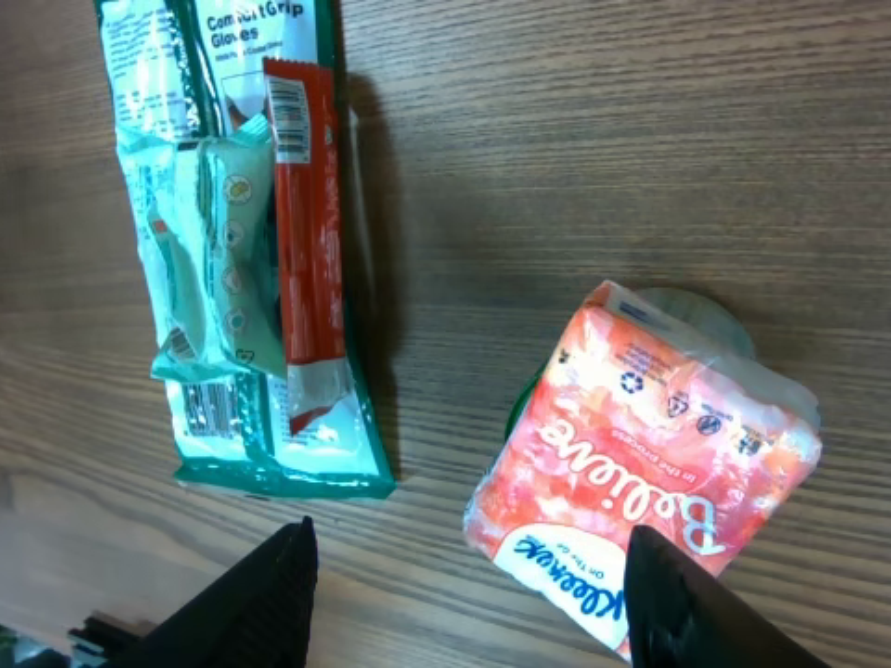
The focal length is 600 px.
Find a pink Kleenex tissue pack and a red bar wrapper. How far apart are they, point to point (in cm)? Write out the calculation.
Pink Kleenex tissue pack: at (643, 446), depth ≈ 12.5 cm
Red bar wrapper: at (307, 221), depth ≈ 24.6 cm
Gap across the image ≈ 12.4 cm
Depth gap = 24.6 − 12.5 = 12.1 cm
Total distance = √(gap across the image² + depth gap²) = √(12.4² + 12.1²) = 17.3 cm
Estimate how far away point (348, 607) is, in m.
0.348
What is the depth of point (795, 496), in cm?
22.2
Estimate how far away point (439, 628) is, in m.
0.320
